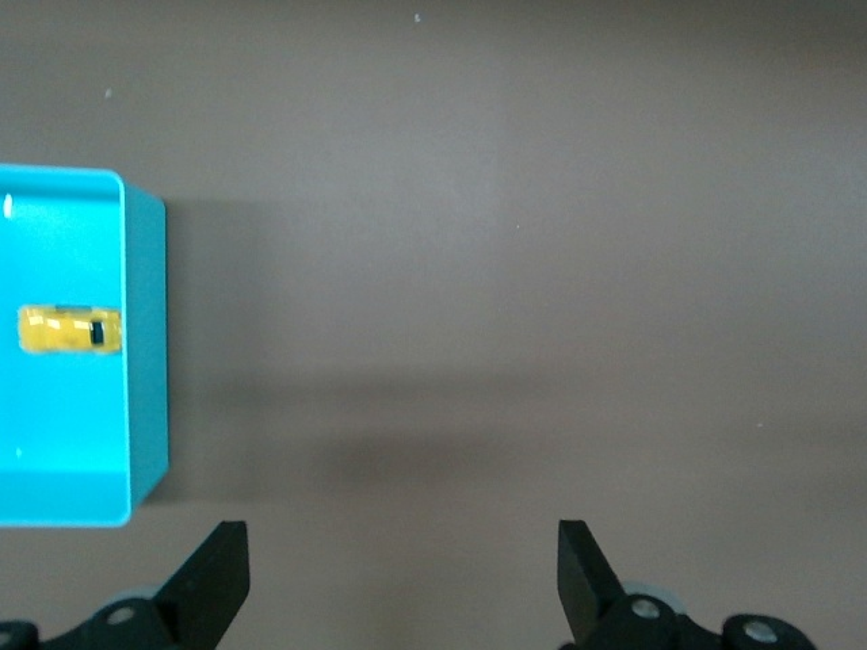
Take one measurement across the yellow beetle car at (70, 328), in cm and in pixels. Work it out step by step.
Physical size ≈ 4.5 cm
Edge pixels: (70, 306), (70, 351)
Size in the image = 351 - 306 = 45 px
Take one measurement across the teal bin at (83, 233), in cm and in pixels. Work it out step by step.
Physical size ≈ 31.5 cm
Edge pixels: (84, 169), (84, 524)
Size in the image = 524 - 169 = 355 px
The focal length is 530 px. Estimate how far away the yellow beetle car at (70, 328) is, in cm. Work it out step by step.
Distance = focal length × physical size / size in the image = 530 × 4.5 / 45 = 53.0 cm
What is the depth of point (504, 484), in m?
0.600
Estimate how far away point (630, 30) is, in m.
0.537
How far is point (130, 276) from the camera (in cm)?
46.2
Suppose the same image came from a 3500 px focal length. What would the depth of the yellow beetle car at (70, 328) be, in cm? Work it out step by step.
Distance = focal length × physical size / size in the image = 3500 × 4.5 / 45 = 350.0 cm
